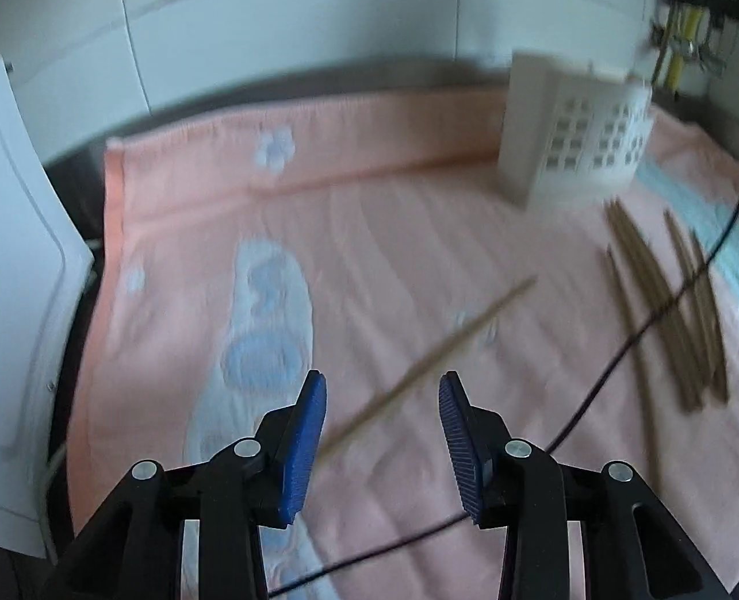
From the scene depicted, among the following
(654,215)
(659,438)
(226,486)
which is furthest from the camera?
(654,215)

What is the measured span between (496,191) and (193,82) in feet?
1.06

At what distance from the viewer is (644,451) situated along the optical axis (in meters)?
0.16

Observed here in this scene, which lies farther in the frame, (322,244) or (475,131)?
(475,131)

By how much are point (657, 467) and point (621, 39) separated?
543mm

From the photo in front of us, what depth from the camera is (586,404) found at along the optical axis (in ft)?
0.61

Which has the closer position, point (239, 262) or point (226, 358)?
point (226, 358)

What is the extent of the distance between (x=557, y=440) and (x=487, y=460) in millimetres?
142

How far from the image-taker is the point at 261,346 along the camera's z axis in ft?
0.76

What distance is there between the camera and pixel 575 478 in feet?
0.21

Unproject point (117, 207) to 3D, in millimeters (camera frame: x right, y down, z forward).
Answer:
(-246, -88, 273)

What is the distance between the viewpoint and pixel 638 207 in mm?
317

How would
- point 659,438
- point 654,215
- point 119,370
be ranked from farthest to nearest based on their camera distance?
point 654,215 > point 119,370 > point 659,438

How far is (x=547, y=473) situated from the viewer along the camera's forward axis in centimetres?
6.2

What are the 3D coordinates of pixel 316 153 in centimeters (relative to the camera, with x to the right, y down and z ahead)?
(-5.3, -14.4, 32.6)

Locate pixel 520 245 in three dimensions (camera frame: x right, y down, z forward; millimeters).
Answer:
(127, -46, 278)

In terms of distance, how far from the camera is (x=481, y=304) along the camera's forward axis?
24.2 centimetres

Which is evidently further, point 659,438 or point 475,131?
point 475,131

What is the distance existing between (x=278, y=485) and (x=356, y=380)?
14.6 centimetres

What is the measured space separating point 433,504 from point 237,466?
131 millimetres

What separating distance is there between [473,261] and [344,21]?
262 mm

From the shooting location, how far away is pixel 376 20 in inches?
10.63

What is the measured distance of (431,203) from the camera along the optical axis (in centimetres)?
31.7
